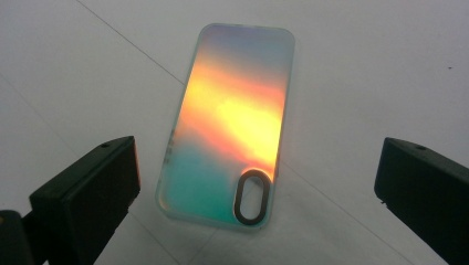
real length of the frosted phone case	15.4 centimeters.
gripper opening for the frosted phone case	7.4 centimeters.
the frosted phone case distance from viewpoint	16.8 centimeters.
